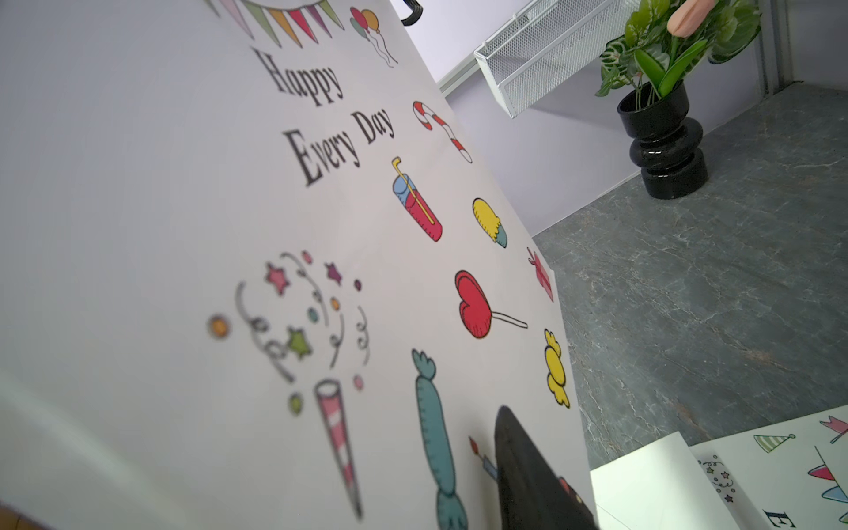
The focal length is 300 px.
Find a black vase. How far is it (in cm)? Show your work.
Pixel: (667, 153)
Endpoints: (655, 102), (680, 196)
Span in pixels = √((680 - 655)² + (196 - 102)²) = 97 px
Physical span ≈ 17.2 cm
Depth = focal length × physical span / span in pixels = 300 × 17.2 / 97 = 53.2 cm
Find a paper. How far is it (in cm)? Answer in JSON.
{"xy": [387, 282], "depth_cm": 9.1}
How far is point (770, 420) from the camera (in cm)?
29.9
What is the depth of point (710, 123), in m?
0.597
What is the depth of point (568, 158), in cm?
66.1
